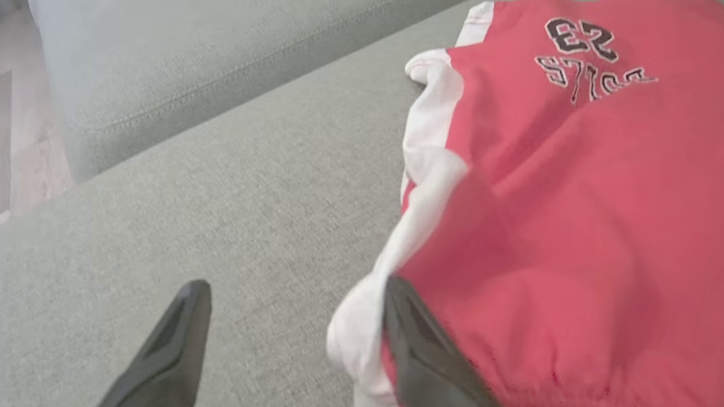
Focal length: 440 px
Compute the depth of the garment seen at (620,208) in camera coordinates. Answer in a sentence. The z-distance from the camera to the garment seen at (620,208) is 14.7 centimeters.
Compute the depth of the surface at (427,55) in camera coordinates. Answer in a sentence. The z-distance from the camera to the surface at (427,55) is 30.8 centimeters.
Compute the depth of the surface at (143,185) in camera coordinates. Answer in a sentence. The z-distance from the camera to the surface at (143,185) is 27.9 centimeters.
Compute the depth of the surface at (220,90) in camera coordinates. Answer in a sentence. The z-distance from the camera to the surface at (220,90) is 48.8 centimeters.
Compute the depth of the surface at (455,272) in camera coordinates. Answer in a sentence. The z-distance from the camera to the surface at (455,272) is 12.4 centimeters.
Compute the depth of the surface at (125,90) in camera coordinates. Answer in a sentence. The z-distance from the camera to the surface at (125,90) is 47.2 centimeters.
